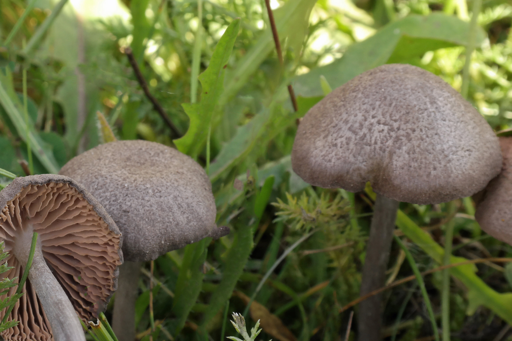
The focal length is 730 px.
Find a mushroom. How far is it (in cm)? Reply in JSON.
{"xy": [394, 161], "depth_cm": 11.9}
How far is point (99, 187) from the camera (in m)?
0.117
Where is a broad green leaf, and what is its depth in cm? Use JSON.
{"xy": [388, 49], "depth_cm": 15.2}
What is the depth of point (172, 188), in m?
0.118
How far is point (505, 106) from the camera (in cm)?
17.6
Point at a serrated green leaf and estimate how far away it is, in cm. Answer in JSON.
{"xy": [208, 93], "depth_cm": 13.2}
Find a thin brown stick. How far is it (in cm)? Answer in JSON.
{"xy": [148, 93], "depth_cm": 15.3}
